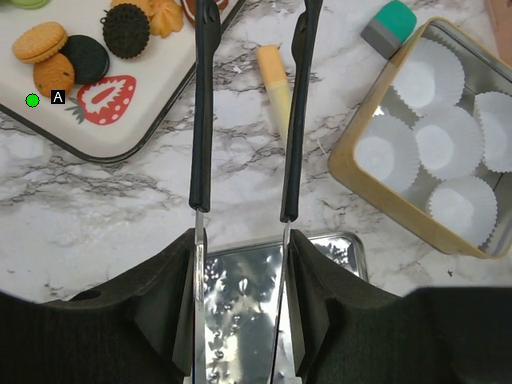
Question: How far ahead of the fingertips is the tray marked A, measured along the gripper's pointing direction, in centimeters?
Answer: 17.4 cm

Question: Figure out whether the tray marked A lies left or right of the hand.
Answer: left

